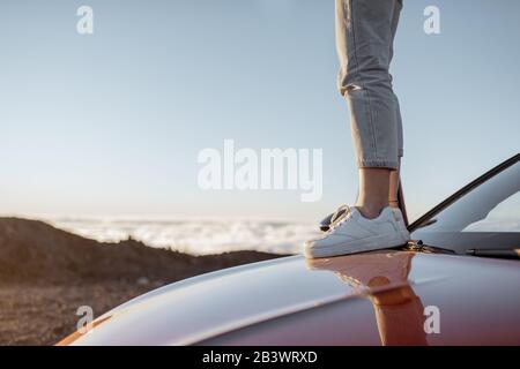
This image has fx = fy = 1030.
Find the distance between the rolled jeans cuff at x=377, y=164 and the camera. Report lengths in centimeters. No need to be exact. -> The camera is separated from the rolled jeans cuff at x=377, y=164 by 265 centimeters.
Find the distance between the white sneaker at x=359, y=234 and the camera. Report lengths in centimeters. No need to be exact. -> The camera is separated from the white sneaker at x=359, y=234 by 256 centimeters.
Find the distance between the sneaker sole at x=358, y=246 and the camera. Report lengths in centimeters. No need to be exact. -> The camera is separated from the sneaker sole at x=358, y=246 by 254 centimeters.
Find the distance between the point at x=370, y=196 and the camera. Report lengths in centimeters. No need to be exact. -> The camera is separated from the point at x=370, y=196 by 266 centimeters.
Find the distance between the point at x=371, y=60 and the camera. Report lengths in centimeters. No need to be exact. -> The camera is separated from the point at x=371, y=60 by 268 centimeters.
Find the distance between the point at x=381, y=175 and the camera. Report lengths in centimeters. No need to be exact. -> The camera is separated from the point at x=381, y=175 by 266 centimeters.
